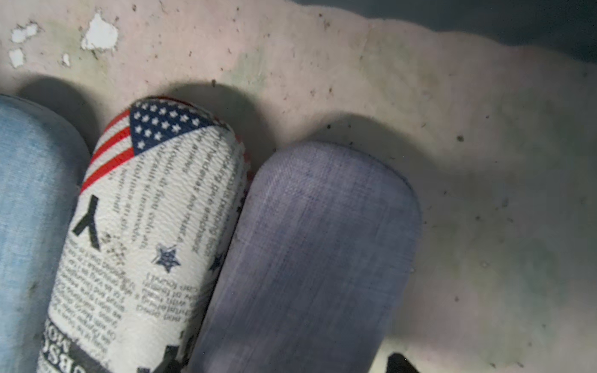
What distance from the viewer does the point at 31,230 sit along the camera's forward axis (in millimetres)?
95

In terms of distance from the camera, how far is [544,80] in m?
0.112

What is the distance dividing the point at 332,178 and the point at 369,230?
0.062 ft

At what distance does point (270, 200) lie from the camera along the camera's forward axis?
0.087 metres

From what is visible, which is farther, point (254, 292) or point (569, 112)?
point (569, 112)

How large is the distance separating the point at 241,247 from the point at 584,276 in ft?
0.427

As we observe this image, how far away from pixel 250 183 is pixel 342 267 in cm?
3.8

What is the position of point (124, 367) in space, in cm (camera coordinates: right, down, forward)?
(-5.9, 5.7, 9.1)

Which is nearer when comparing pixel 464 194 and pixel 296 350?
pixel 296 350

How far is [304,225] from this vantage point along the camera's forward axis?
88 millimetres

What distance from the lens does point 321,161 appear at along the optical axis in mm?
90

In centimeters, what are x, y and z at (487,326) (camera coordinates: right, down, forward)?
(7.6, 5.4, 12.2)

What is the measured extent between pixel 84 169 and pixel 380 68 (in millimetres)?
119

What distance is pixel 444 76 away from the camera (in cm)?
11.3

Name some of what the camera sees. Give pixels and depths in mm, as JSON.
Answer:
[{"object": "lavender case", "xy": [305, 270], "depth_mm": 88}, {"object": "newspaper-print case", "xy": [150, 249], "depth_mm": 88}]

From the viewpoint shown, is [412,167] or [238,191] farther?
[412,167]

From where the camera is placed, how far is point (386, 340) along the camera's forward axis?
0.125 m

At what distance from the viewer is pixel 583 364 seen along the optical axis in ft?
0.399
